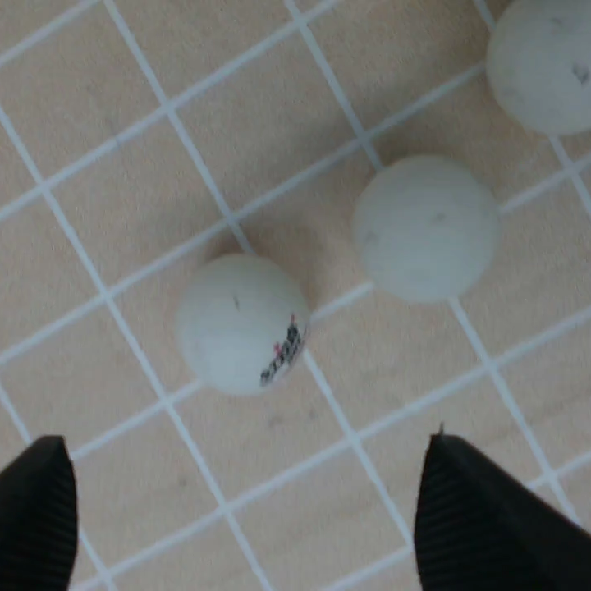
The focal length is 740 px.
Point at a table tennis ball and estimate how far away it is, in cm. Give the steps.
Pixel: (243, 314)
Endpoints: (211, 386), (273, 262)
Size in pixels = √((273 - 211)² + (386 - 262)²) = 139 px
True size ≈ 3.9 cm
Depth = focal length · true size / size in pixels = 740 · 3.9 / 139 = 20.8 cm
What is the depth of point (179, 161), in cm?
23.5
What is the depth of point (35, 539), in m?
0.098
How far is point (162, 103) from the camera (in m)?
0.234
